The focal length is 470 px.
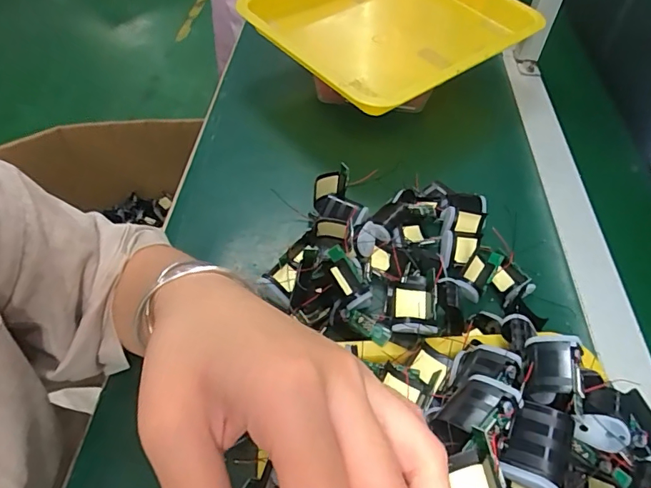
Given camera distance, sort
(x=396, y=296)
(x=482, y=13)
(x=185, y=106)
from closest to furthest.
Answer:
(x=396, y=296)
(x=482, y=13)
(x=185, y=106)

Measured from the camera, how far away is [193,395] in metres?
0.146

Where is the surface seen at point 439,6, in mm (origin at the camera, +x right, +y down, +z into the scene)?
(162, -338, 649)

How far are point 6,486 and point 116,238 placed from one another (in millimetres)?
148

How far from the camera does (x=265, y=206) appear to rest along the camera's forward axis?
18.86 inches

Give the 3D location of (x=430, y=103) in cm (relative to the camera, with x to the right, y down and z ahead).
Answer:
(13.8, -18.4, 59.7)

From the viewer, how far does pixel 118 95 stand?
1.931 metres

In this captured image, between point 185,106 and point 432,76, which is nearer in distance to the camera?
point 432,76

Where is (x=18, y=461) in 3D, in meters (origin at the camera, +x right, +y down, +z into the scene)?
(-0.171, 0.122, 0.278)

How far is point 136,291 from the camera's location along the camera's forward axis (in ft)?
1.020

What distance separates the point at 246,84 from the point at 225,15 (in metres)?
0.744

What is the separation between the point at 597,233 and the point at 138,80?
1.935 meters

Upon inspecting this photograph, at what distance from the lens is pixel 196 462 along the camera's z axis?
14.0 cm

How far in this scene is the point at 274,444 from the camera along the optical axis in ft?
0.416

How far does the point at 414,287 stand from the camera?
376 millimetres

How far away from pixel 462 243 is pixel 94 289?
31.6 cm

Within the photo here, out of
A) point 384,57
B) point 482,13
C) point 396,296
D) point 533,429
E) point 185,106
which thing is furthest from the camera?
point 185,106

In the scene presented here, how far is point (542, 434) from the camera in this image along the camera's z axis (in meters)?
0.246

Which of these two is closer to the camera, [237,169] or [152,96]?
[237,169]

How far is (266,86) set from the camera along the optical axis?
1.958 feet

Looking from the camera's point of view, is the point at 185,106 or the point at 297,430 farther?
the point at 185,106

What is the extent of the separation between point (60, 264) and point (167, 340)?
0.500 feet

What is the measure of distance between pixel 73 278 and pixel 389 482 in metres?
0.230
